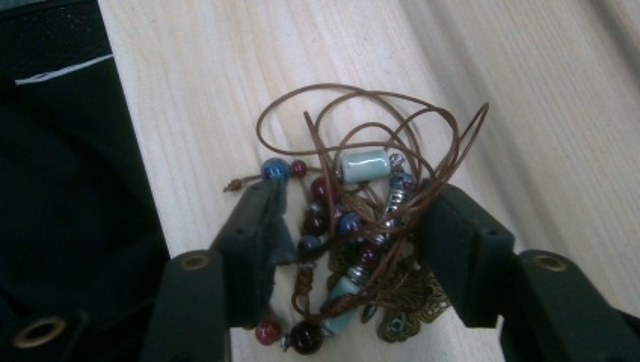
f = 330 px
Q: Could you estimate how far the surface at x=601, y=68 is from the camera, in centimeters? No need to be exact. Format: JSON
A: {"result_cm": 12}
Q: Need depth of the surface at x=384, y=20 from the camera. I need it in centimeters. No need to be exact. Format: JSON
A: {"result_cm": 12}
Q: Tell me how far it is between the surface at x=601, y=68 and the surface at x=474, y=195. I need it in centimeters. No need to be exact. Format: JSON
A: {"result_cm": 7}
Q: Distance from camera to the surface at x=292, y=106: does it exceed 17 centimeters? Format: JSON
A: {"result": false}
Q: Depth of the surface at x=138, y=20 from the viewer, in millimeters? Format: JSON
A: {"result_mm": 122}
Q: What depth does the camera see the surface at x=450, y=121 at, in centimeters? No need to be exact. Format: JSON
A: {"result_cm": 12}
